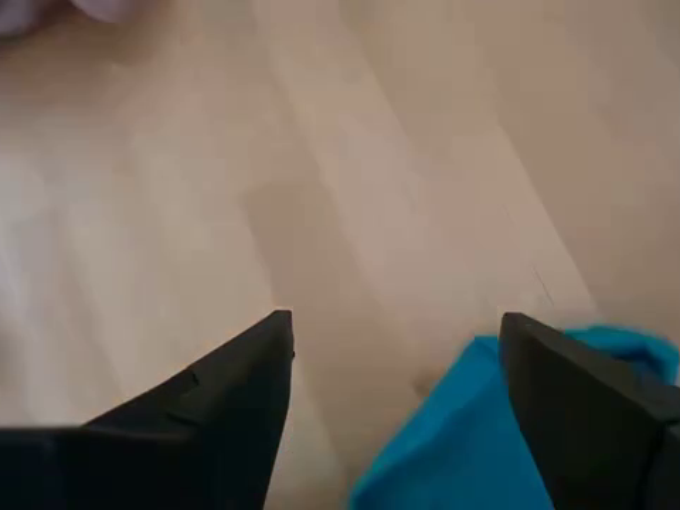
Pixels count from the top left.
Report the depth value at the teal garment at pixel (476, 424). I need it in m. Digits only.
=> 0.209
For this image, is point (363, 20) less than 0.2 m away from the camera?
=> nope
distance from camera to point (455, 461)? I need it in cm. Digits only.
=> 20.9
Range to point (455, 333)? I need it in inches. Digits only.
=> 8.9
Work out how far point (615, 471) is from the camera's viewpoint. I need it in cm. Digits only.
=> 6.5
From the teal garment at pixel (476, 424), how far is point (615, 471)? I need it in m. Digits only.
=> 0.153
